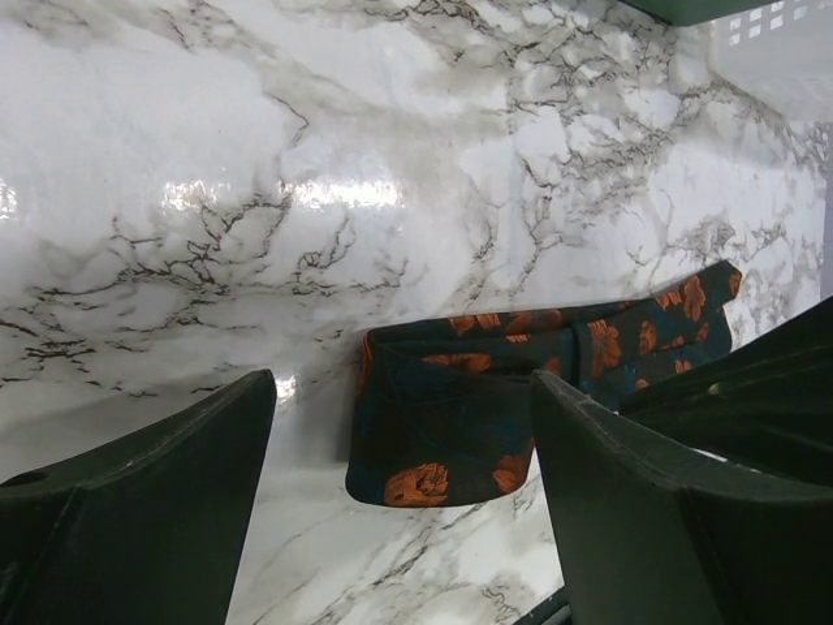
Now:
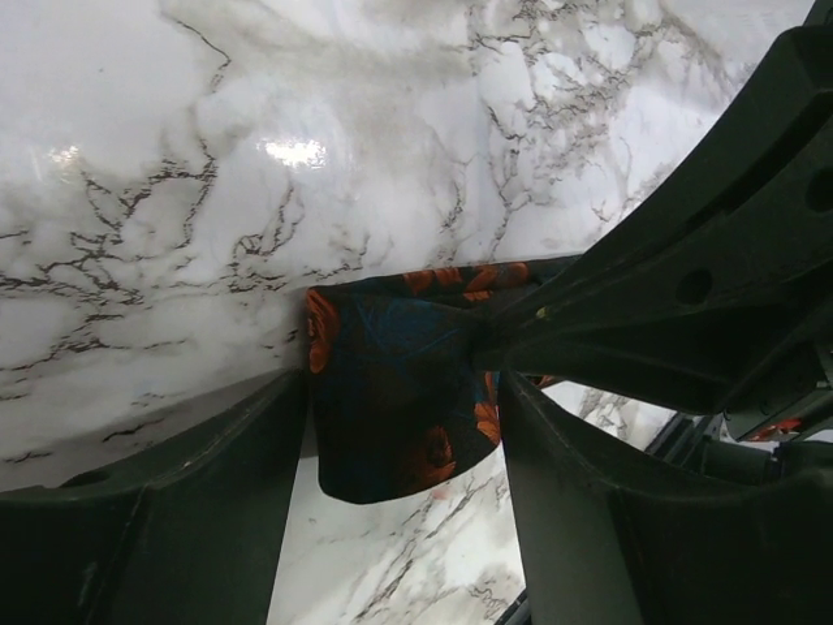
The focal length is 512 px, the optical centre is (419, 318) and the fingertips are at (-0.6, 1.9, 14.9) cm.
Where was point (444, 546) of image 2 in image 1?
[459, 540]
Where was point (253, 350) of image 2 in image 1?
[306, 341]
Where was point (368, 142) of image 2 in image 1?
[412, 186]
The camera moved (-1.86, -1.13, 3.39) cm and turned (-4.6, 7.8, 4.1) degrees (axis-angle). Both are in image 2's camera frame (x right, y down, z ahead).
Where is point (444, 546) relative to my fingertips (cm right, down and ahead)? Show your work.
Same point in image 1: (459, 540)
Lens distortion: small
Corrected for the turn = (459, 540) rotated by (4.6, -7.8, -4.1) degrees = (403, 491)
Parallax in y = 491 - 546 = -55 px
Pixels from centre = 491 - 318 = 173 px
Depth = (focal length × move down - pixels from centre × move ahead) / parallax = (512 × (-1.13) - 173 × 3.39) / (-55) = (-578.56 - 586.47) / (-55) = -1165.03 / (-55) = 21.2 cm
Right of the camera = (x - centre x) × depth / focal length = (444 - 419) × 21.2 / 512 = 1.0 cm
Down from the camera = (y - centre y) × depth / focal length = (546 - 318) × 21.2 / 512 = 9.4 cm
Offset = (right, down, depth) - fingertips = (1.0, 9.4, 21.2) - (-0.6, 1.9, 14.9) = (1.6, 7.5, 6.3) cm
Between the fingers? no
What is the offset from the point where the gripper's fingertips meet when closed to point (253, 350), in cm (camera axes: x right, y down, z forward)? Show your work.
Same point in image 1: (306, 341)
Lens distortion: small
Corrected for the turn = (306, 341) rotated by (4.6, -7.8, -4.1) degrees = (231, 311)
Parallax in y = 311 - 350 = -39 px
Pixels from centre = 311 - 318 = -7 px
Depth = (focal length × move down - pixels from centre × move ahead) / parallax = (512 × (-1.13) - (-7) × 3.39) / (-39) = (-578.56 - (-23.73)) / (-39) = -554.83 / (-39) = 14.2 cm
Right of the camera = (x - centre x) × depth / focal length = (253 - 419) × 14.2 / 512 = -4.6 cm
Down from the camera = (y - centre y) × depth / focal length = (350 - 318) × 14.2 / 512 = 0.9 cm
Offset = (right, down, depth) - fingertips = (-4.6, 0.9, 14.2) - (-0.6, 1.9, 14.9) = (-4.0, -1.0, -0.7) cm
Between the fingers? maybe
